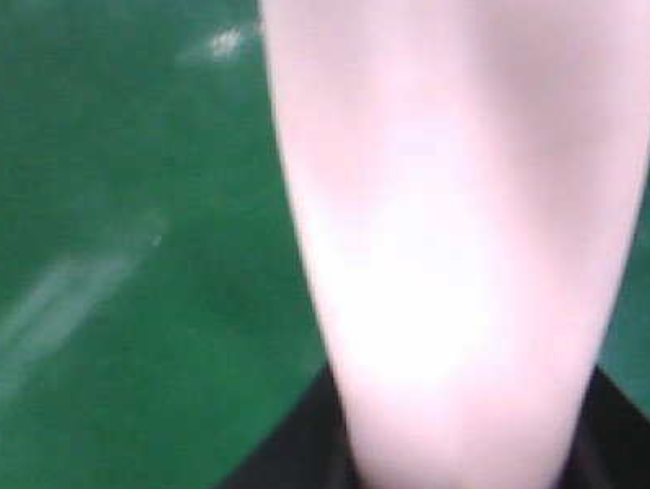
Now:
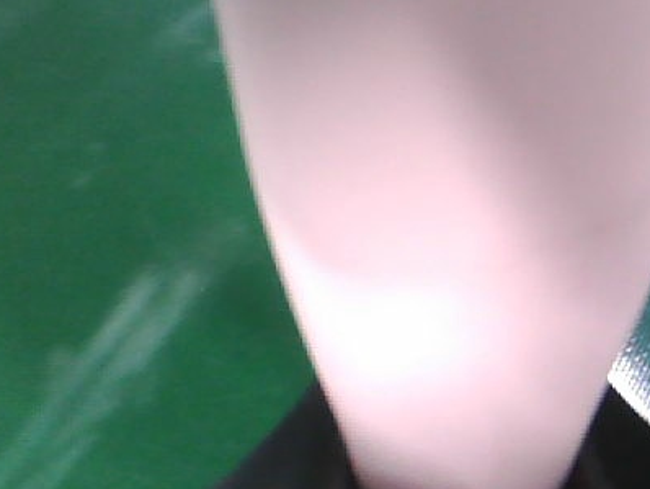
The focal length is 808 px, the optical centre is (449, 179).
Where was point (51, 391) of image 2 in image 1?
out of view
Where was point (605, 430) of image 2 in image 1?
on the gripper
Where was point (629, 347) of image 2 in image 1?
hidden
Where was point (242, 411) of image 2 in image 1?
[98, 393]
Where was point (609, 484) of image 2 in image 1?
on the gripper
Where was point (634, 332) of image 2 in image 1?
hidden
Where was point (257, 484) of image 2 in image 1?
on the gripper
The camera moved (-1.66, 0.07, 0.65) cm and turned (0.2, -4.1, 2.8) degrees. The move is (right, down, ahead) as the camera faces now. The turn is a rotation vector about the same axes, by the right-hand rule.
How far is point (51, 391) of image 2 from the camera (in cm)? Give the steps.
Same point in image 1: out of view, so can't triangulate
Estimated depth ≈ 17.9 cm
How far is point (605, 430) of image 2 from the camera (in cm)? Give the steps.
Same point in image 1: it moves with the camera, so can't triangulate
Estimated depth ≈ 8.7 cm
